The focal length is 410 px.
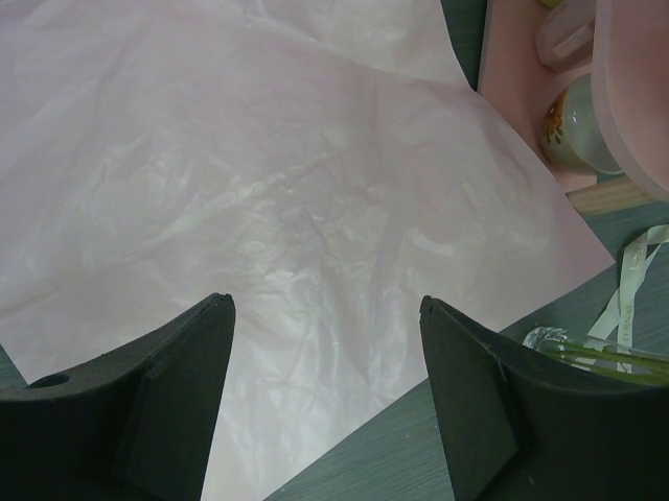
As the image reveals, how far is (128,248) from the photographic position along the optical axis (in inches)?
15.09

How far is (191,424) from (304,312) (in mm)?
319

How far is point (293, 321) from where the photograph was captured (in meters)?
0.419

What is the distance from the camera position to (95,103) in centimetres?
38.4

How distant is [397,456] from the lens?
0.435 m

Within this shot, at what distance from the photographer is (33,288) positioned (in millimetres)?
357

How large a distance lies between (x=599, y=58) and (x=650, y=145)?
0.081 meters

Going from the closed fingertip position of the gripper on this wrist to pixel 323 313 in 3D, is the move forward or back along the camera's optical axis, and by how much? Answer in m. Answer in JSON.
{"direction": "forward", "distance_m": 0.280}

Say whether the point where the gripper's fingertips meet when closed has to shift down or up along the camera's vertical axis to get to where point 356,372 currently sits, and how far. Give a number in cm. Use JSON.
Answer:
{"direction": "down", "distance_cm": 10.7}

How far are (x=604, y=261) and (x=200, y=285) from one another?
394mm

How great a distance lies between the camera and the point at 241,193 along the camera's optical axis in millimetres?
418

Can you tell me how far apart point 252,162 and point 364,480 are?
350mm

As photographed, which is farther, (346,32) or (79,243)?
(346,32)

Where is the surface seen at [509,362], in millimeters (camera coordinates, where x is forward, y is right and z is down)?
(84, 36, 23)

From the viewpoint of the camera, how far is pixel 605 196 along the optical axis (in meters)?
0.386

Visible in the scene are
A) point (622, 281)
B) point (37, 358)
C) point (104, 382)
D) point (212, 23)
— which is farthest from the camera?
point (622, 281)

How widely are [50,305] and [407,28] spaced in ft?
1.517

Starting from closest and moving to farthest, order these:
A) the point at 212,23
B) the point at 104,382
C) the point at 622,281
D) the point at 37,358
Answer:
the point at 104,382 → the point at 37,358 → the point at 212,23 → the point at 622,281

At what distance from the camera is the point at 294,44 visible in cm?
45.0

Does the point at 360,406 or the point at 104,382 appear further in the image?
the point at 360,406

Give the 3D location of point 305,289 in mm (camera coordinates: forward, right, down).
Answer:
(426, -31, 38)

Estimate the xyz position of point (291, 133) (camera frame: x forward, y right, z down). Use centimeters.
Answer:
(44.0, -4.8, -12.8)

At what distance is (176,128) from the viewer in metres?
0.404

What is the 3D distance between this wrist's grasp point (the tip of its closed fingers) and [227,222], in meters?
0.286

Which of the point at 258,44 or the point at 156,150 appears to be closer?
the point at 156,150

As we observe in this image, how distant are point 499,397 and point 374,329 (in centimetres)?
36.4

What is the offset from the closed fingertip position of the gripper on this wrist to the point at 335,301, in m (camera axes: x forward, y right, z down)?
(0.284, 0.003, 0.033)
